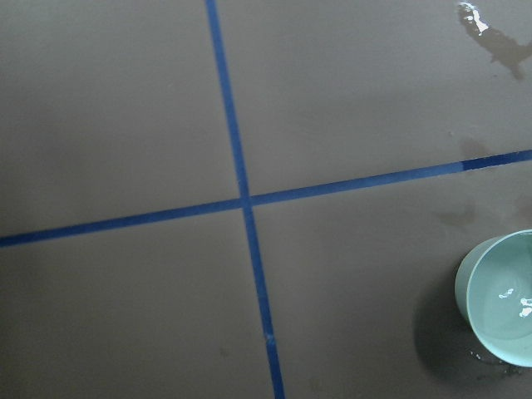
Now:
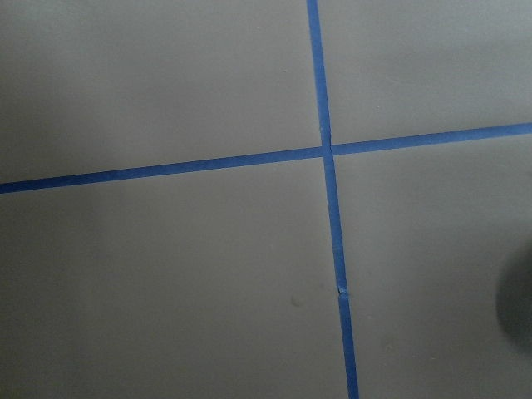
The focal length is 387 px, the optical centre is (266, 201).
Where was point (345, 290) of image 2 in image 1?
[272, 336]
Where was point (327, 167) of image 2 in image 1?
[247, 217]
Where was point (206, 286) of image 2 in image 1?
[133, 343]
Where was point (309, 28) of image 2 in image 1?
[221, 85]
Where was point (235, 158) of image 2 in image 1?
[156, 213]
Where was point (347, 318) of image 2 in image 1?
[276, 364]
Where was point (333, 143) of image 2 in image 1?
[251, 194]
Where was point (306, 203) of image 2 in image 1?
[228, 253]
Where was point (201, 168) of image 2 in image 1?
[122, 225]
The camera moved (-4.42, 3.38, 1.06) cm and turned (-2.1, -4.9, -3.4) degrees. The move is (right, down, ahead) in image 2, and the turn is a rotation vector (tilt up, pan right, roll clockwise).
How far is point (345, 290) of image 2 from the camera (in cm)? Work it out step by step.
Same point in image 1: (272, 336)
Lens distortion: small
Without the rotation = (272, 336) rotated by (2.1, 4.9, 3.4) degrees = (297, 322)
Parallax in x = 297 - 345 = -48 px
Pixels from centre = 297 - 266 = 31 px
Depth = (focal length · move right - pixels from centre · move ahead) / parallax = (387 · (-4.42) - 31 · 1.06) / (-48) = (-1710.54 - 32.86) / (-48) = -1743.4 / (-48) = 36.3 cm
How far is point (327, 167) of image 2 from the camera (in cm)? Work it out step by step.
Same point in image 1: (247, 217)
Lens distortion: small
Without the rotation = (247, 217) rotated by (2.1, 4.9, 3.4) degrees = (280, 203)
Parallax in x = 280 - 327 = -47 px
Pixels from centre = 280 - 266 = 14 px
Depth = (focal length · move right - pixels from centre · move ahead) / parallax = (387 · (-4.42) - 14 · 1.06) / (-47) = (-1710.54 - 14.84) / (-47) = -1725.38 / (-47) = 36.7 cm
